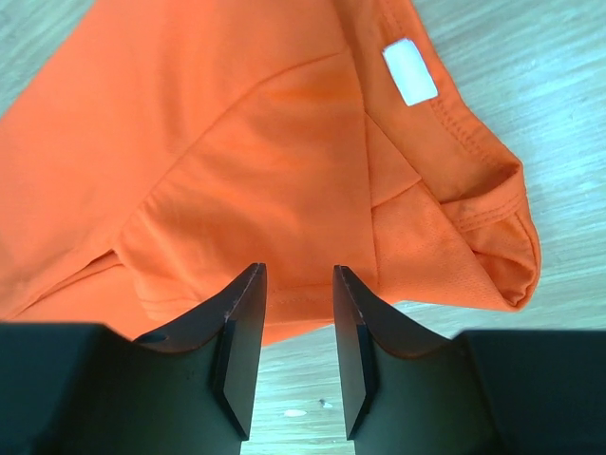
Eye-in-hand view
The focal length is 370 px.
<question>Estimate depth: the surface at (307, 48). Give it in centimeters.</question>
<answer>16.6 centimeters.</answer>
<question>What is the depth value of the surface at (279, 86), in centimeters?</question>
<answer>17.4 centimeters.</answer>
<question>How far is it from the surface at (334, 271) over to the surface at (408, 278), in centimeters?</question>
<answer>5.1 centimeters.</answer>
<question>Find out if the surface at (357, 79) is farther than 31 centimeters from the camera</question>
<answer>Nope.</answer>
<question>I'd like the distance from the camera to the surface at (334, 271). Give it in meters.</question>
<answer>0.149 meters.</answer>
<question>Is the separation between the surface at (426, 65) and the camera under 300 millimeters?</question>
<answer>Yep.</answer>
